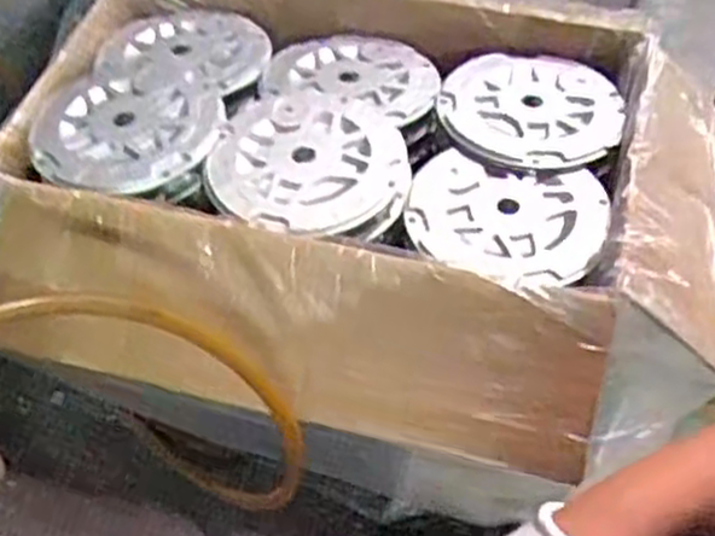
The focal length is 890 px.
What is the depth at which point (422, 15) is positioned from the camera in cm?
71.9

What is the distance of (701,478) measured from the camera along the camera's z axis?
1.440 feet

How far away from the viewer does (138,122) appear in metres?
0.65

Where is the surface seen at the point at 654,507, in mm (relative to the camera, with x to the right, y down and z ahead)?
(146, 118, 436)

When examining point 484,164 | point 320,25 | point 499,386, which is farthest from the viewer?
point 320,25

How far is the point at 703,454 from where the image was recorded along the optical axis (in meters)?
0.45

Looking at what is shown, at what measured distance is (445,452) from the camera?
57.6cm

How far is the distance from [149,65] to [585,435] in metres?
0.42

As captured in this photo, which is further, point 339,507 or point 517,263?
point 339,507

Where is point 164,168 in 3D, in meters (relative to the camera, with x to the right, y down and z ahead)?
(-0.133, -0.069, 0.621)

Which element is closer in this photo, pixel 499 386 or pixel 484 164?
pixel 499 386

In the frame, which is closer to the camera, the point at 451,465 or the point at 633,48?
the point at 451,465

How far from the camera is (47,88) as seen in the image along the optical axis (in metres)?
0.65

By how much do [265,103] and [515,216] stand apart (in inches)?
8.07

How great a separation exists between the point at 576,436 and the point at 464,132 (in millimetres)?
230

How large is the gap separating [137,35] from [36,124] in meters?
0.14

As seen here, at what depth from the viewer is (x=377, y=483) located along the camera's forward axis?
619 mm

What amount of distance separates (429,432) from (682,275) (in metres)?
0.19

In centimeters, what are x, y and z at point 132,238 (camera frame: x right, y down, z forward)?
(-15.2, -2.0, 60.4)

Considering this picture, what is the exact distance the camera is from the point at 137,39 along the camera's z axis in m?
0.74

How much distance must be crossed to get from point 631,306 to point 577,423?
0.266 ft

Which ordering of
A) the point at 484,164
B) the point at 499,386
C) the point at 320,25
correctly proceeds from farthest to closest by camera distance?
the point at 320,25 > the point at 484,164 > the point at 499,386

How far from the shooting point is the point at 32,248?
607 mm
